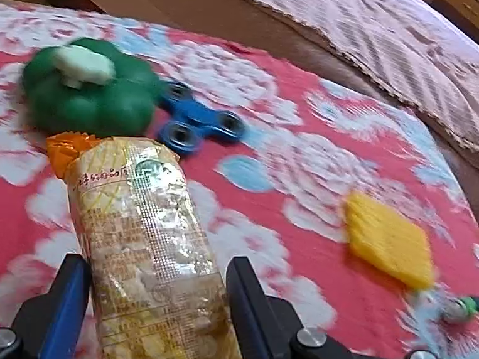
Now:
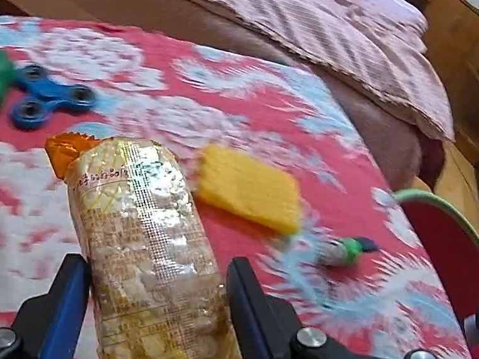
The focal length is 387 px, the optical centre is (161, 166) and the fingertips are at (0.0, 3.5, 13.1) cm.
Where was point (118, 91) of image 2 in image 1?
[261, 123]
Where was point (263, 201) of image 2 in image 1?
[405, 256]
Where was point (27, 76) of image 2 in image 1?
[172, 94]
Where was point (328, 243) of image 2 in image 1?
[451, 301]
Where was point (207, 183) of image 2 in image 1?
[360, 235]
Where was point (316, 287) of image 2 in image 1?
[438, 343]
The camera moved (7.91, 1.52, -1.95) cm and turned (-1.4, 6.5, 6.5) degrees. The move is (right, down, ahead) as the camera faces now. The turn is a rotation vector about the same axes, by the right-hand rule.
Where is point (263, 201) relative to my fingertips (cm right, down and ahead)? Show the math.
Same point in image 1: (405, 256)
Lens distortion: too large to triangulate
Estimated depth ≈ 27.0 cm
Right of the camera ≈ 7.3 cm
Down from the camera ≈ 2.5 cm
Offset = (right, down, depth) - fingertips = (7.3, 2.5, 27.0) - (0.0, 3.5, 13.1) = (7.3, -1.0, 13.9) cm
Between the fingers? no
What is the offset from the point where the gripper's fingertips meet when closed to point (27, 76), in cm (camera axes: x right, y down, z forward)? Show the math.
Same point in image 1: (172, 94)
Lens distortion: too large to triangulate
Estimated depth ≈ 29.8 cm
Right of the camera ≈ -11.0 cm
Down from the camera ≈ -7.3 cm
Offset = (right, down, depth) - fingertips = (-11.0, -7.3, 29.8) - (0.0, 3.5, 13.1) = (-11.0, -10.8, 16.7) cm
Between the fingers? no
